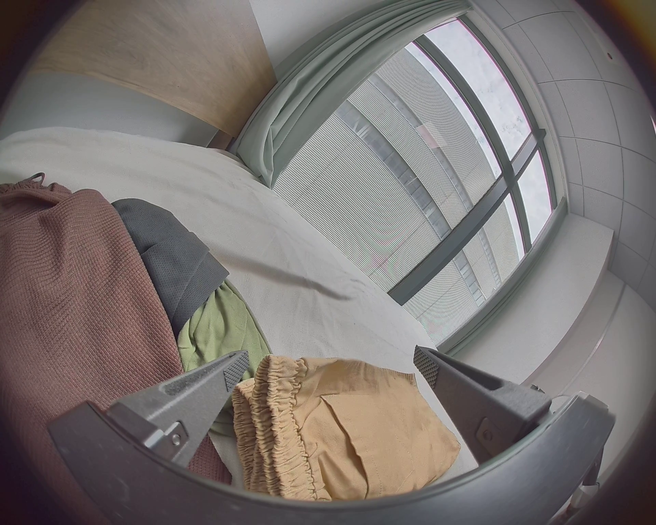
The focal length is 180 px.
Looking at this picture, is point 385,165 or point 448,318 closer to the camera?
point 385,165

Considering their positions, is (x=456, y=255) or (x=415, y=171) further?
(x=456, y=255)

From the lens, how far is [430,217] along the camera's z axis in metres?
1.18

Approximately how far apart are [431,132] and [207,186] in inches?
53.27

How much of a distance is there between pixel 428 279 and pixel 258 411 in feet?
4.80

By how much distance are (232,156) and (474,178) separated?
1701mm

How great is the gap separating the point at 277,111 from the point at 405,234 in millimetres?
1096

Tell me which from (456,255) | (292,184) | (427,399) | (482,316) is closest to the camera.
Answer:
(427,399)

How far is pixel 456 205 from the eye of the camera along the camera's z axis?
1160mm

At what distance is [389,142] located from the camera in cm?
94.7

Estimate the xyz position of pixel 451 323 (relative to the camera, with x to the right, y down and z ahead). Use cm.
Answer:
(129.0, 62.6, 154.7)

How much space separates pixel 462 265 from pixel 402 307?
2.164 ft

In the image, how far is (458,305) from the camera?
146.1cm

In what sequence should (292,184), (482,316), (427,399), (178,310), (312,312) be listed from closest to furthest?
(178,310) → (312,312) → (427,399) → (292,184) → (482,316)

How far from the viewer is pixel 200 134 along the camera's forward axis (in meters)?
0.55

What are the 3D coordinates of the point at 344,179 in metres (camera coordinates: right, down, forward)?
(0.106, -0.511, 1.019)

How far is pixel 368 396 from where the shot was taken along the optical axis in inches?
8.52

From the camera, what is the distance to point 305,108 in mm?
716

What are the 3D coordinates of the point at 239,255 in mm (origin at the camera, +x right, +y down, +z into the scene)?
(-148, -14, 278)

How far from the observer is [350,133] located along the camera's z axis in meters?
0.91

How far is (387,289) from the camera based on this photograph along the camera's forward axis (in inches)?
54.69

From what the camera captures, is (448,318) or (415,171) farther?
(448,318)

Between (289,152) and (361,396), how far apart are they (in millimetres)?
1032
